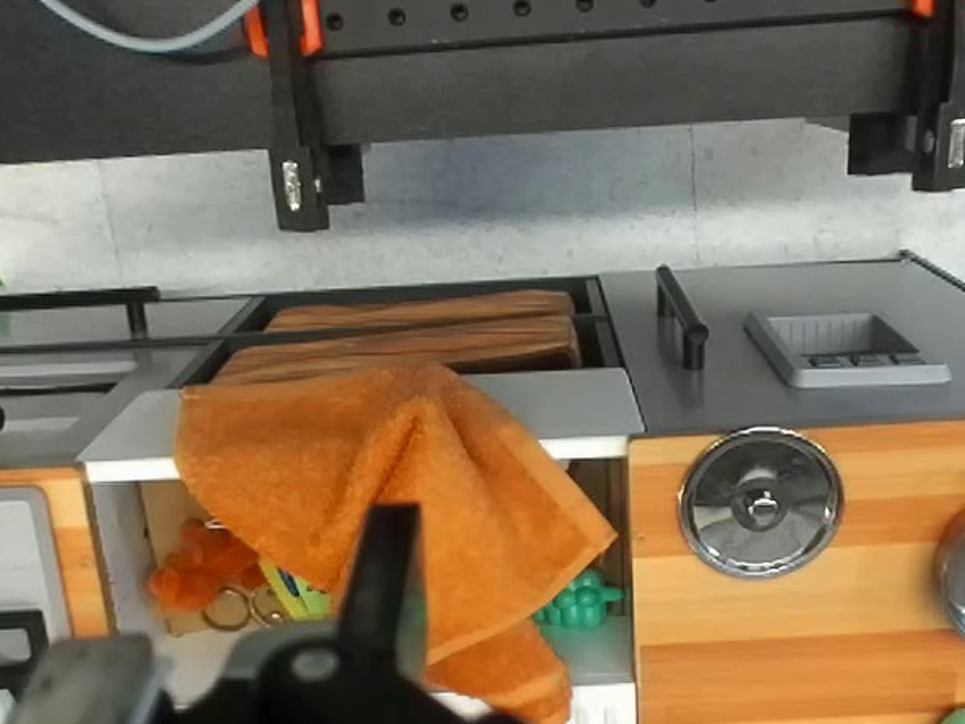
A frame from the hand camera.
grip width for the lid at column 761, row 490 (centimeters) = 10.2
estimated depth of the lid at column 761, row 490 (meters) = 0.726
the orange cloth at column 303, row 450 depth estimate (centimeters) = 70.3
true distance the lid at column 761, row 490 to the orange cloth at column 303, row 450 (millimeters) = 283
